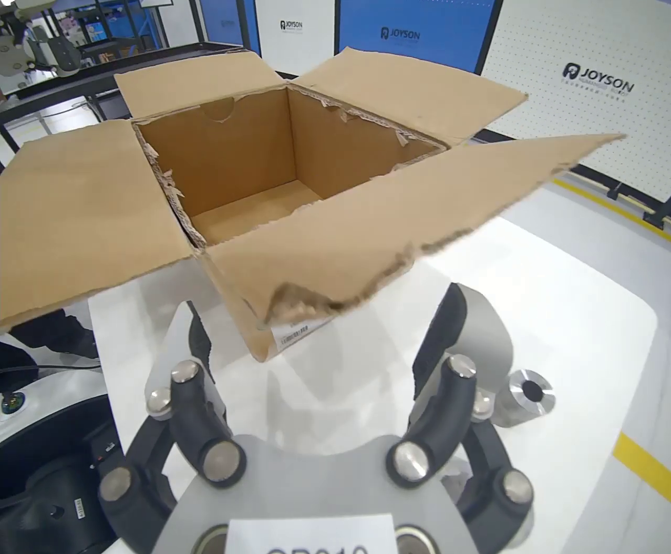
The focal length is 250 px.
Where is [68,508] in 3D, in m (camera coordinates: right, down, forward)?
(-0.529, 0.458, 0.426)

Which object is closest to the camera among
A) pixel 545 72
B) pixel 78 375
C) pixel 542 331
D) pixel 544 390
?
pixel 544 390

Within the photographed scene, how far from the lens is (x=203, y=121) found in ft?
1.158

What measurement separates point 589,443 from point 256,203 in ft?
1.754

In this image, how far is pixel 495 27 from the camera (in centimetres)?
159.6

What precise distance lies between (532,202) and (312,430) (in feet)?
6.136

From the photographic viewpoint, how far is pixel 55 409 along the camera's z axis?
460 millimetres

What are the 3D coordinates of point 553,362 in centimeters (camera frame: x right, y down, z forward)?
(24.0, 9.7, 28.1)

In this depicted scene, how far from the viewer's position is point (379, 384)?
0.868 ft

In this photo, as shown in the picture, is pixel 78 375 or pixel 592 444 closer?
pixel 592 444

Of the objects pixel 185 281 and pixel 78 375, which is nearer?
pixel 185 281

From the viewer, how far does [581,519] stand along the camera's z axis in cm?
19.3

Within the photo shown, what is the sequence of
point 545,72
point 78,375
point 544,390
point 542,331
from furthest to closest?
point 545,72, point 78,375, point 542,331, point 544,390

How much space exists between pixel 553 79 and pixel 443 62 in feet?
2.570

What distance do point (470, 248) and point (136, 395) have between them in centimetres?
46.2

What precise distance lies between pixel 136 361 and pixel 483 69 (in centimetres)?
255.0

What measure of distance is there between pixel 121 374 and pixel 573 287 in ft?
1.887

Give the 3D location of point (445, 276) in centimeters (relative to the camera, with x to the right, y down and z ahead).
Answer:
(14.9, 0.3, 35.6)

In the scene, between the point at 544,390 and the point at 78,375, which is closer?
the point at 544,390

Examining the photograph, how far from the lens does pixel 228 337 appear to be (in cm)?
29.5

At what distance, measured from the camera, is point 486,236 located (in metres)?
0.408

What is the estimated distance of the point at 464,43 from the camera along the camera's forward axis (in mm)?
1767

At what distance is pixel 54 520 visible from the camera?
1.315ft
